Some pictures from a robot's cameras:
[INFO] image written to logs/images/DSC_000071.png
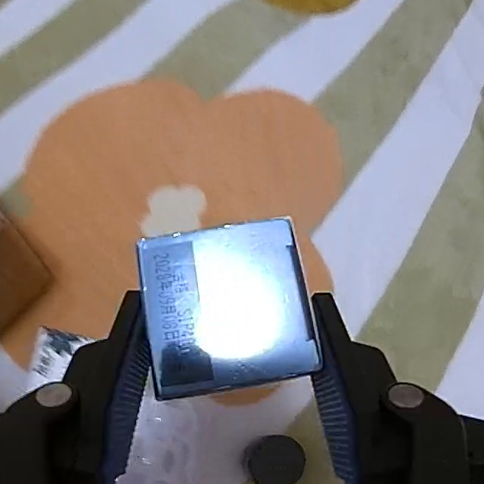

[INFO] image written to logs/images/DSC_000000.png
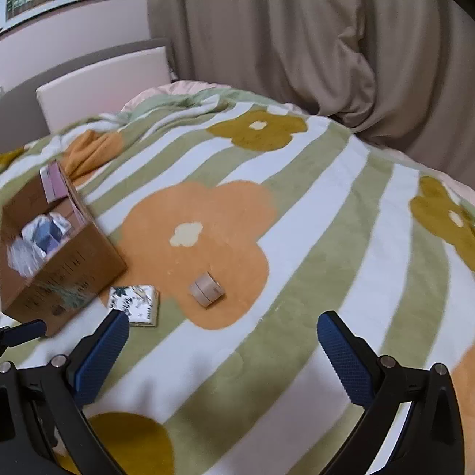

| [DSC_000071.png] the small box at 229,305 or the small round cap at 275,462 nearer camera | The small box |
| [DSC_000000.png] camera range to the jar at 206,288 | 247mm |
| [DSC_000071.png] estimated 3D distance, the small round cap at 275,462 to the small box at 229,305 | 198mm |
